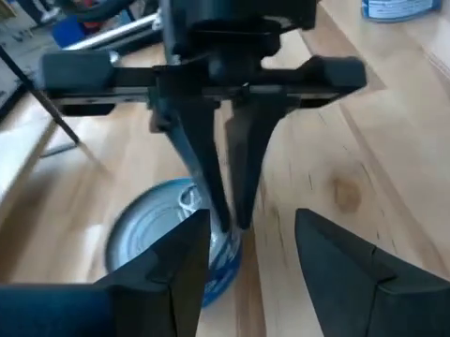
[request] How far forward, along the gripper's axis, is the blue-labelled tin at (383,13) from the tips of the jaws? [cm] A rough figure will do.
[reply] 28 cm.
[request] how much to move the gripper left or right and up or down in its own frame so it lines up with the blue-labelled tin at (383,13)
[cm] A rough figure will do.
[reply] Right 16 cm; up 11 cm.
